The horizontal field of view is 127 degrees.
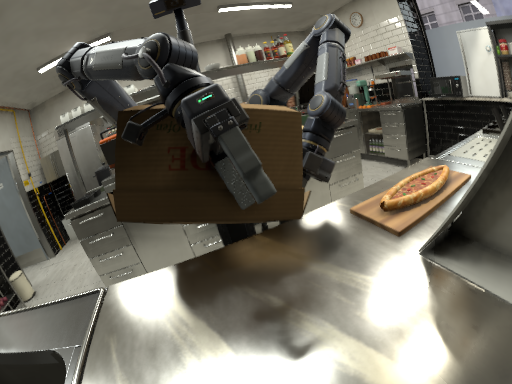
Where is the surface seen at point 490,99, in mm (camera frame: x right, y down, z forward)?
(2801, -1105, 1571)

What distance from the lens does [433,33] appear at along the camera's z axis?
2.24 m

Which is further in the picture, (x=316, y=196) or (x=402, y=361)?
(x=316, y=196)

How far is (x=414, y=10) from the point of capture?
88.22 inches

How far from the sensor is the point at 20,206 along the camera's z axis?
251.0 centimetres

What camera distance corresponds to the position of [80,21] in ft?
5.17

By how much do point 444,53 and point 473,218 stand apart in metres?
3.93

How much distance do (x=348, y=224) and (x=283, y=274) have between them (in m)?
0.16

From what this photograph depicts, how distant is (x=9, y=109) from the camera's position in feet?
7.30

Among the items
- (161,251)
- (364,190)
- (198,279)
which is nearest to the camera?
(198,279)

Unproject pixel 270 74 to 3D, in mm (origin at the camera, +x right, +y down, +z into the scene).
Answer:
(307, -2484, 4456)

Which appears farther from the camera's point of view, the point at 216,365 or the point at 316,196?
the point at 316,196

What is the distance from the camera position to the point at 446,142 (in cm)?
251.2

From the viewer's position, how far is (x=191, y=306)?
0.29 m

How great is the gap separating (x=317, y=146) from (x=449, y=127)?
335.2 centimetres

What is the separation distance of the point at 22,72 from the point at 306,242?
3.99 metres

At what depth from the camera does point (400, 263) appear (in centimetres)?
26.3

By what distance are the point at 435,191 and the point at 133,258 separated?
6.161 ft

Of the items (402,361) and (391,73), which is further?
(391,73)

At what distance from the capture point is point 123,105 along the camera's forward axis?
1.611ft

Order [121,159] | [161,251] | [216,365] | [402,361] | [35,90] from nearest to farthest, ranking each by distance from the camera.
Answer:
1. [402,361]
2. [216,365]
3. [121,159]
4. [161,251]
5. [35,90]

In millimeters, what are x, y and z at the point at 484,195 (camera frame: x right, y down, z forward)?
(307, 5, 202)

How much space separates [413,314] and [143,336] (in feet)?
1.10
